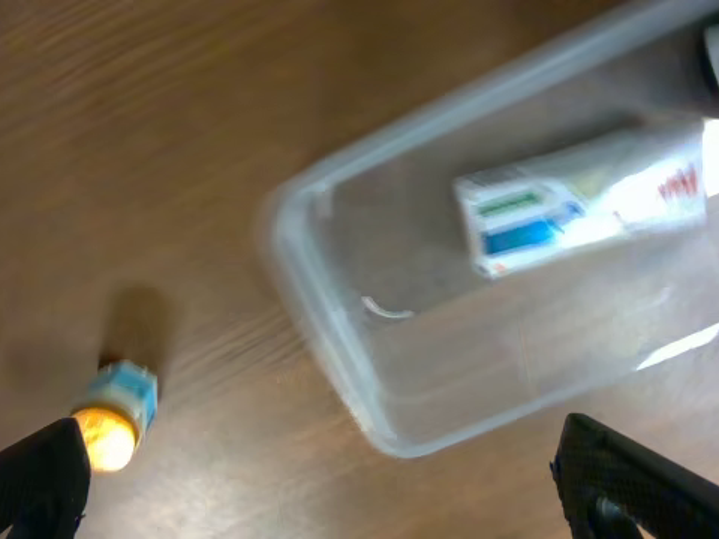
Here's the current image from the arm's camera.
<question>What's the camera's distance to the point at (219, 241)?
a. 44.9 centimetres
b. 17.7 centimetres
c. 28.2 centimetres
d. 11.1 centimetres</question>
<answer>c</answer>
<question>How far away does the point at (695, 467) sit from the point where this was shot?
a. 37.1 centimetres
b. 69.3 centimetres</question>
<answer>a</answer>
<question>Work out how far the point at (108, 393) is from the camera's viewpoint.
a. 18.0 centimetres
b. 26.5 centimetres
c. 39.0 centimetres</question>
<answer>b</answer>
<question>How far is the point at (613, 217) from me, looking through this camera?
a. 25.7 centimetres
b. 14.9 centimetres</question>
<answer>a</answer>
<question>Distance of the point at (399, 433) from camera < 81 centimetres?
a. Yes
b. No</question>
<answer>a</answer>
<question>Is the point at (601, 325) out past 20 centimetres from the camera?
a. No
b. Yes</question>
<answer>b</answer>
